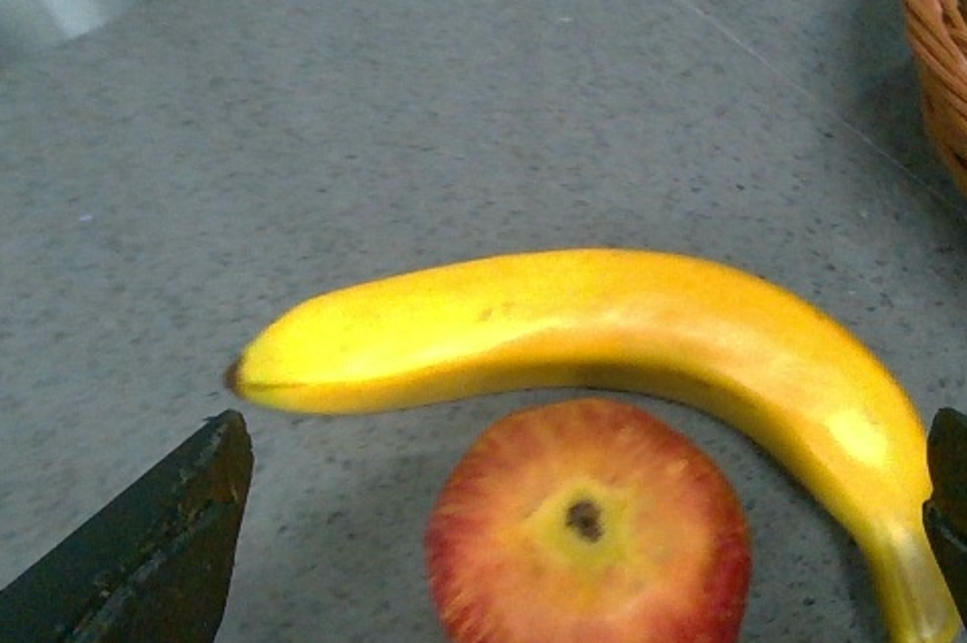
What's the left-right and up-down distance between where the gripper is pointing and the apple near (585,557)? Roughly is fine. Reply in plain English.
The horizontal and vertical correction to target the apple near (585,557) is 0in right and 2in down.
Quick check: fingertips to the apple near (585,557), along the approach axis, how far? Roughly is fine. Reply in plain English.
The gripper's remaining advance to be level with the apple near (585,557) is 1in.
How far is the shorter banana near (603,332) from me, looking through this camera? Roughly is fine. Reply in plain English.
Seen from the camera, the shorter banana near (603,332) lies at a depth of 8in.
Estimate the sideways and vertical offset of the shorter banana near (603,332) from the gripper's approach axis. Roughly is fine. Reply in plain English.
The in-plane displacement from the gripper axis to the shorter banana near (603,332) amounts to 1in right and 2in down.
